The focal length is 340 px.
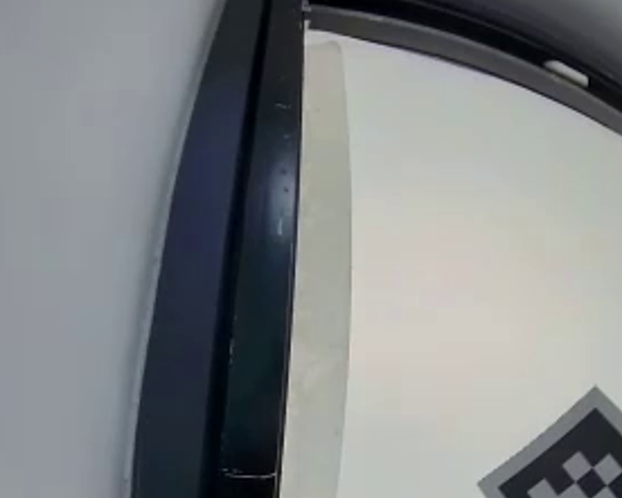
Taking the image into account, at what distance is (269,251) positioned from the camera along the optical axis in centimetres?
22.6

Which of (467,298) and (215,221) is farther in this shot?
(467,298)

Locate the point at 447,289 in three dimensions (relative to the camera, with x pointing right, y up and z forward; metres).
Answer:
(0.144, -0.037, 0.358)

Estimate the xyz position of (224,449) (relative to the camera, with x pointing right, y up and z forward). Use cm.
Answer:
(-4.6, -10.7, 15.7)

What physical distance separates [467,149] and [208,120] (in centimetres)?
35.0

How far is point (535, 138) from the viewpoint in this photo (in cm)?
51.2

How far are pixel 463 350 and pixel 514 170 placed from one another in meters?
0.279

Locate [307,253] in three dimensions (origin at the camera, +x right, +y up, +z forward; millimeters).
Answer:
(-3, -4, 344)

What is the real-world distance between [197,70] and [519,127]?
1.539 ft

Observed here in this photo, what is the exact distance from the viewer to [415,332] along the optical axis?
0.330m

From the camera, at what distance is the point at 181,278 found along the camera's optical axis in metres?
0.184

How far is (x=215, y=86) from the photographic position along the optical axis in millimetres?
261

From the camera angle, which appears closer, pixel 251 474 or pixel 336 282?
pixel 251 474

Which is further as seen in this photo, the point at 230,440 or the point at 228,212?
the point at 228,212

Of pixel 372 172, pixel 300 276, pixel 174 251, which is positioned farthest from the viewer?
pixel 372 172

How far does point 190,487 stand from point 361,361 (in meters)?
0.206

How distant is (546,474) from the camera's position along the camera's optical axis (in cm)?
10.1

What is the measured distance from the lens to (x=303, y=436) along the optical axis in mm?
260

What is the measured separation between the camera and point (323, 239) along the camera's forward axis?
0.355m

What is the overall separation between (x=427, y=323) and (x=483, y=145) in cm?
28.2

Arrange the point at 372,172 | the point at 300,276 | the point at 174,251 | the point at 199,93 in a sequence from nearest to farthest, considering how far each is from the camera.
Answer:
the point at 174,251, the point at 199,93, the point at 300,276, the point at 372,172

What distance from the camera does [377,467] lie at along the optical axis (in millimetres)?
263

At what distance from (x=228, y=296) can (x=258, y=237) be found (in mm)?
48
